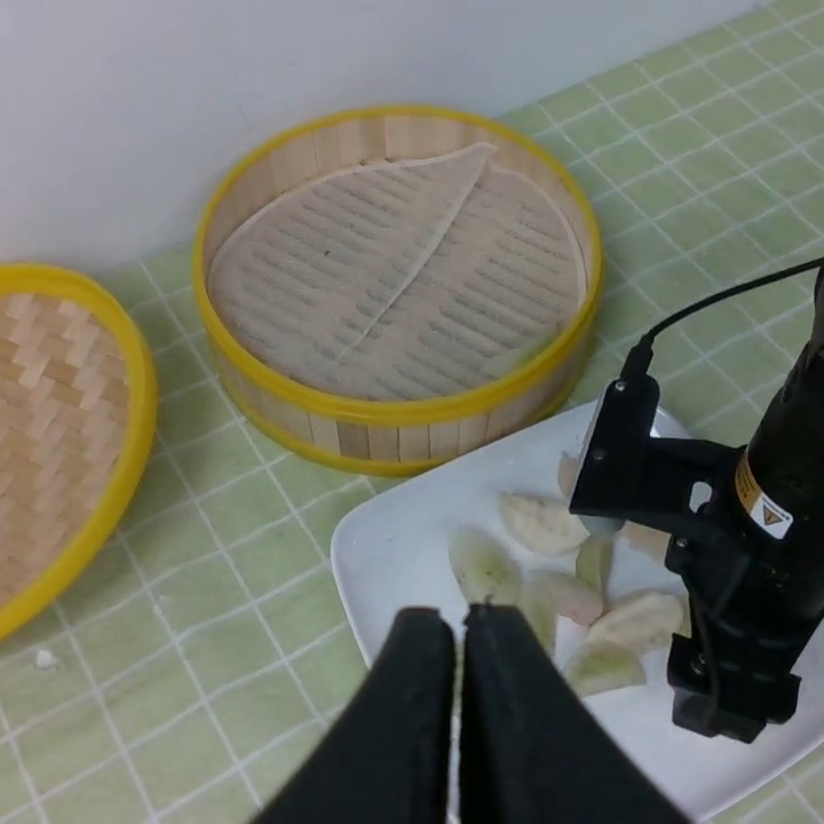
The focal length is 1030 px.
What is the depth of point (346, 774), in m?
0.080
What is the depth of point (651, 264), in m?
0.733
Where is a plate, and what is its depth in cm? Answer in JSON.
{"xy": [391, 536], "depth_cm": 59.9}
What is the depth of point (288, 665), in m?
0.568
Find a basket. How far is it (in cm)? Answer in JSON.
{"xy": [366, 436], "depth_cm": 60.0}
